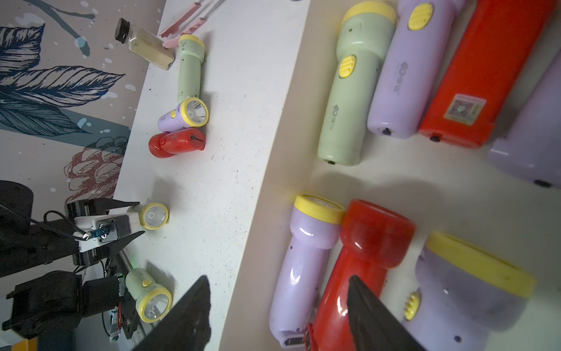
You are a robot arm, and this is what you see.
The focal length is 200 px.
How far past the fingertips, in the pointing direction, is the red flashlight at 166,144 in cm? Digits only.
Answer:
26.8
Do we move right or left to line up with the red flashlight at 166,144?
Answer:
left
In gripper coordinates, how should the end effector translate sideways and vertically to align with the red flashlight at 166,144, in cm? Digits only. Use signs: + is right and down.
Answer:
[-20.1, 2.4]
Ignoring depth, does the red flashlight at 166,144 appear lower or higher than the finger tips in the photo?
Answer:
higher
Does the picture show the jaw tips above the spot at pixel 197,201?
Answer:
no
